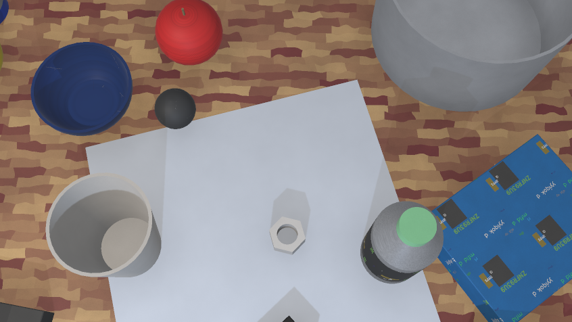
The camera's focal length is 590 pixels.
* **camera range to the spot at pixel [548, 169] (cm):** 58.0
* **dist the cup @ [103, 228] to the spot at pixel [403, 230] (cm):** 30.0
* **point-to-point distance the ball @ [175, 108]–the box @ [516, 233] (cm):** 35.5
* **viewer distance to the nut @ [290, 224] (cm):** 58.4
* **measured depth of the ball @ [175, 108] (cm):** 59.6
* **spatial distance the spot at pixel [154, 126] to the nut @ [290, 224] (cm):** 18.5
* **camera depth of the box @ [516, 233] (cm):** 56.0
